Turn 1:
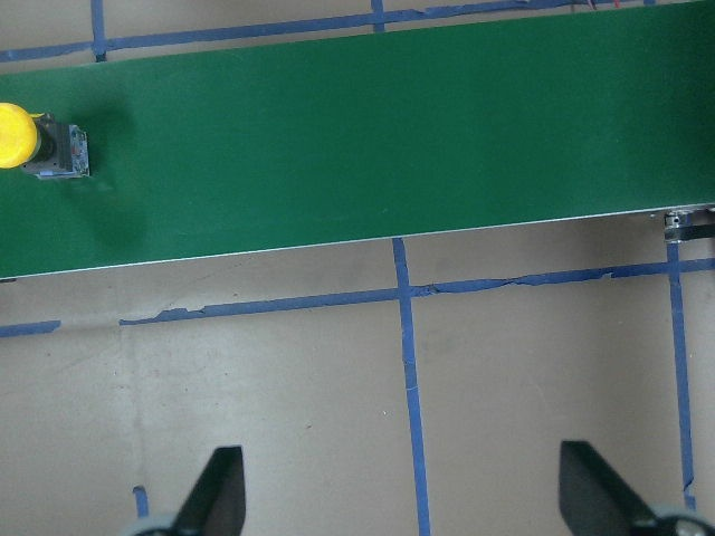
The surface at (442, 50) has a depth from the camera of 38.1 centimetres.
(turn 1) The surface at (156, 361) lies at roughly 45.5 centimetres from the camera.
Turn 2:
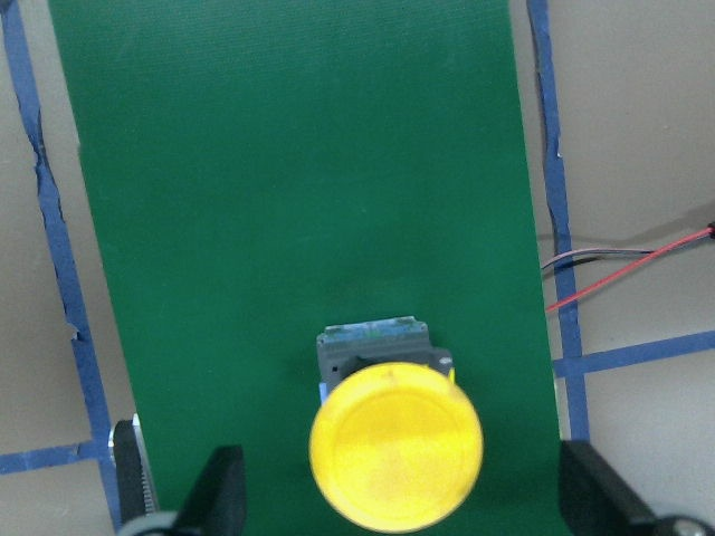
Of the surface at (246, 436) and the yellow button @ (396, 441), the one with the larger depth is the surface at (246, 436).
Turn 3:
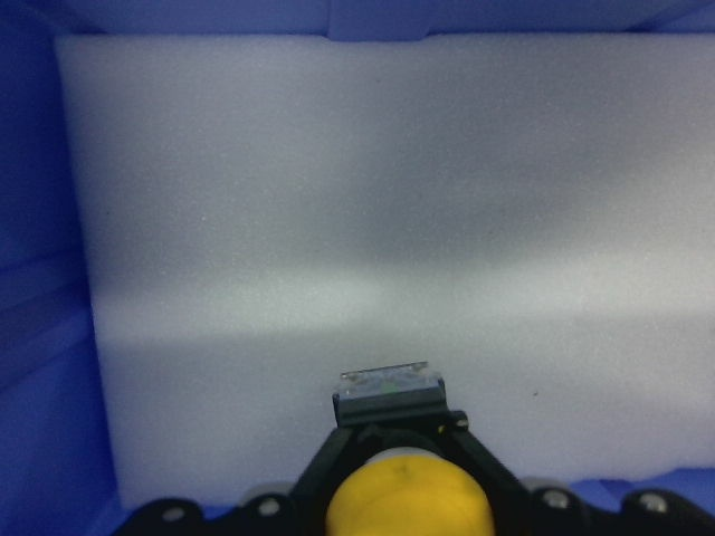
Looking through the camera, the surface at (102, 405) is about 19.4 centimetres away.
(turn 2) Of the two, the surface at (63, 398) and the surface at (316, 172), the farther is the surface at (63, 398).
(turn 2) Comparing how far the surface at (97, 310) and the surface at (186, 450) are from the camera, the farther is the surface at (97, 310).
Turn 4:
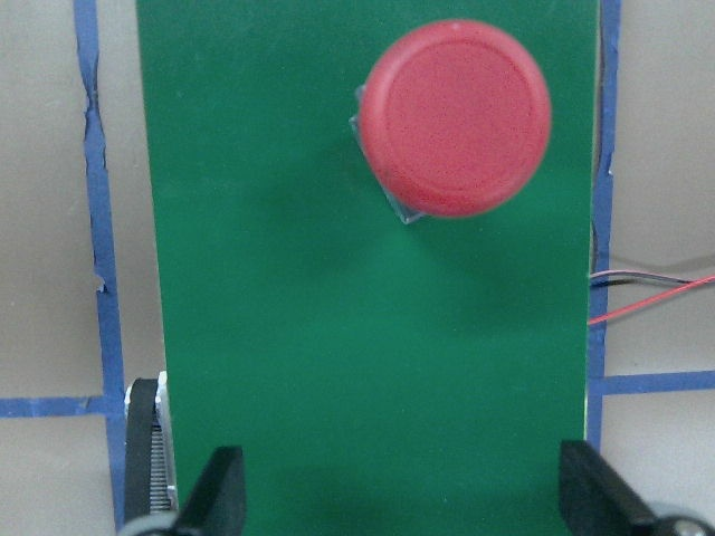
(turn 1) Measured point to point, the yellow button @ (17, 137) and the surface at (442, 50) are 28.7 centimetres apart.
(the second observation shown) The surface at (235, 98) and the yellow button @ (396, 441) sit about 12.0 centimetres from each other.
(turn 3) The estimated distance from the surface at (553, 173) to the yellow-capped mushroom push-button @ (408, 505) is 13.1 centimetres.
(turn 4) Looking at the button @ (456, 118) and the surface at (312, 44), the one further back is the surface at (312, 44).
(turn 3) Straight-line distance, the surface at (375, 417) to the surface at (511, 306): 7.5 centimetres.
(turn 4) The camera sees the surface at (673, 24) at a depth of 24.0 centimetres.
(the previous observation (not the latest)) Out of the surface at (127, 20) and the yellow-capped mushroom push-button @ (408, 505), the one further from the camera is the surface at (127, 20).
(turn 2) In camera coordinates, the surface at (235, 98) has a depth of 17.3 centimetres.
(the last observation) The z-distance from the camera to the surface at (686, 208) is 25.2 centimetres.
